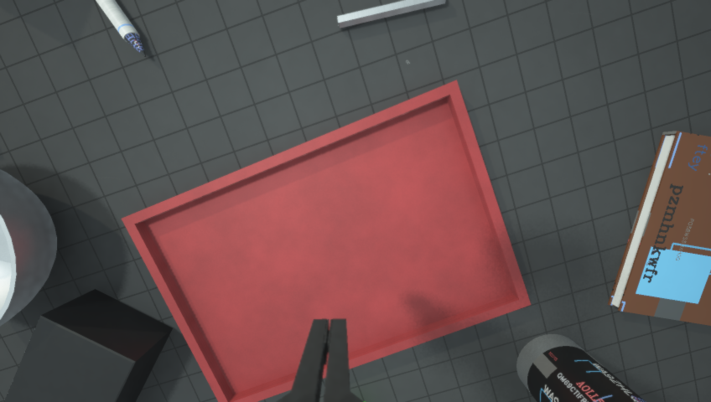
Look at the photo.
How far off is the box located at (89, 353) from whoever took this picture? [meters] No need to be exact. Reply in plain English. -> The depth of the box located at (89, 353) is 0.19 m.
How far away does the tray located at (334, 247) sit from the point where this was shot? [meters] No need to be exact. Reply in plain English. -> From the viewpoint of this photo, the tray located at (334, 247) is 0.22 m away.
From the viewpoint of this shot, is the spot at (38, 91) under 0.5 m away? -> Yes
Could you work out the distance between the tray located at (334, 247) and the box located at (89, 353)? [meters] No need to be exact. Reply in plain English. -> Between the tray located at (334, 247) and the box located at (89, 353), the distance is 0.18 m.
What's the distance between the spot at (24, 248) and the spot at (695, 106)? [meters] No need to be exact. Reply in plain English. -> The actual distance between the spot at (24, 248) and the spot at (695, 106) is close to 0.47 m.
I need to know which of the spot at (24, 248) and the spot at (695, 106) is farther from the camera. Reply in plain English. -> Between the spot at (24, 248) and the spot at (695, 106), the object deeper in the scene is the spot at (695, 106).
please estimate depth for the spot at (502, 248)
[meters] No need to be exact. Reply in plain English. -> The camera sees the spot at (502, 248) at a depth of 0.21 m.
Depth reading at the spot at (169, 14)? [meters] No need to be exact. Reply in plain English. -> The depth of the spot at (169, 14) is 0.20 m.
